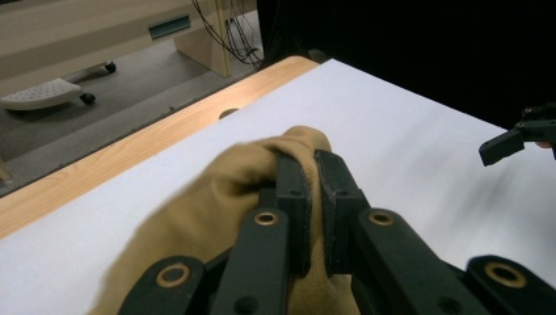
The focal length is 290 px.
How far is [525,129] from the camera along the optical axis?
0.909 feet

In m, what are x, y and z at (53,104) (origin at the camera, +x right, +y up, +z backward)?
(-1.171, 0.278, -1.467)

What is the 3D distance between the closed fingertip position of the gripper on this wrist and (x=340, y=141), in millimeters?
316

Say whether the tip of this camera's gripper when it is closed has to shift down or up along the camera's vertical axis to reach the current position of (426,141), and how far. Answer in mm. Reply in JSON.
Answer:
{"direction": "up", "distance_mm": 32}

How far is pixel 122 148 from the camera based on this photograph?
0.439 meters

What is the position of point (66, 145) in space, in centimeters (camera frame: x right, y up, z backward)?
(-100.5, 6.0, -133.7)

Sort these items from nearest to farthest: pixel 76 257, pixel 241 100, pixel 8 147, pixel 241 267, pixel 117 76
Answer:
1. pixel 241 267
2. pixel 76 257
3. pixel 241 100
4. pixel 8 147
5. pixel 117 76

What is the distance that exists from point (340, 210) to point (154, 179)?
1.127 ft

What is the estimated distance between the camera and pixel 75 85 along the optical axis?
59.70 inches

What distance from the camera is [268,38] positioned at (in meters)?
1.464

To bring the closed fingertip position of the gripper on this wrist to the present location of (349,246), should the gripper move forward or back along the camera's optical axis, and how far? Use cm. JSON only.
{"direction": "back", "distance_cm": 3.3}

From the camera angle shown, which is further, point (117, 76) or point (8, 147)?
point (117, 76)

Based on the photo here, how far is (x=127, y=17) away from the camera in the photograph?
4.000 ft

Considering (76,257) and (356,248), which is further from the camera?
(76,257)

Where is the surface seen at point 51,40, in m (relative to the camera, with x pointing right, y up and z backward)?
(-0.871, 0.453, -1.086)

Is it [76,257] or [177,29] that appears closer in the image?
[76,257]

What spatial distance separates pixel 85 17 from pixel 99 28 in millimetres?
58

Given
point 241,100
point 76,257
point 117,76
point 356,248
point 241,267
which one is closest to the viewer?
point 241,267

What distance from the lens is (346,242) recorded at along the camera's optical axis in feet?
0.269

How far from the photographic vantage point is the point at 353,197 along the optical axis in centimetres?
8.0

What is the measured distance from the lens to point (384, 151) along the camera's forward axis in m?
0.401

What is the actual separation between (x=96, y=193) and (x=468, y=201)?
0.457 m

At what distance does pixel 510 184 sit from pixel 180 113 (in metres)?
0.501

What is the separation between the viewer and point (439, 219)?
32.1 centimetres

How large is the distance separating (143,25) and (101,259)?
1.285m

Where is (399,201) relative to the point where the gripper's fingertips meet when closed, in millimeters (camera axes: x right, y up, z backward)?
(136, -45, -227)

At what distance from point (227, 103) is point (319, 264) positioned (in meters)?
0.468
